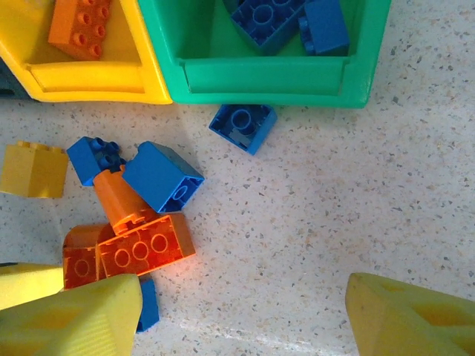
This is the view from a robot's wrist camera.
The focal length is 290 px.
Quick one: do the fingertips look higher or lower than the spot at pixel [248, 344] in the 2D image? higher
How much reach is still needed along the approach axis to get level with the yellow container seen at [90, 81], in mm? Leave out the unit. 141
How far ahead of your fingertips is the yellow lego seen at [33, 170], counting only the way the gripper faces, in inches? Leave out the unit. 5.3
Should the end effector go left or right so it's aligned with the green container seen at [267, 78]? right
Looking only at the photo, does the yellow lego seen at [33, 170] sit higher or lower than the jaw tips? higher
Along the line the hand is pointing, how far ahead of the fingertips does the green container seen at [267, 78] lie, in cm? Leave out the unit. 10.5
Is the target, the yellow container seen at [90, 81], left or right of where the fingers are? left
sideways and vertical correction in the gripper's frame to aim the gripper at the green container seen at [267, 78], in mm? right 14, up 52
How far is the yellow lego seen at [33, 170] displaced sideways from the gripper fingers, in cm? left 16.1
